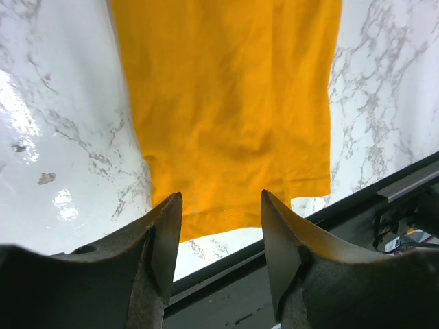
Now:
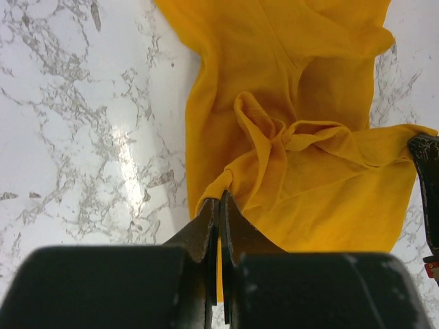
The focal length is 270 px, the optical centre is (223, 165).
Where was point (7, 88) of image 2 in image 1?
out of view
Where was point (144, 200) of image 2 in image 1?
out of view
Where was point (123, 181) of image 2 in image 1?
out of view
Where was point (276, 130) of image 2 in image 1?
out of view
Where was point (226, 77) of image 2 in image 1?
out of view
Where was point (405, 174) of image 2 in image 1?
out of view
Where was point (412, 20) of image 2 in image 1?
out of view
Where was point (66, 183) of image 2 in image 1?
out of view
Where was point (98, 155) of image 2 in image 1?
out of view
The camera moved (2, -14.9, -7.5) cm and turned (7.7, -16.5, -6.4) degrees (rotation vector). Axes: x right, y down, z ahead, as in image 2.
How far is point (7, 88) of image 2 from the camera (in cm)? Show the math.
Match in image 1: out of view, so can't triangulate
Estimated depth ≈ 20.1 cm
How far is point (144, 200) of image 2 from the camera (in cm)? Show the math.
Match in image 1: out of view, so can't triangulate
Estimated depth ≈ 24.1 cm
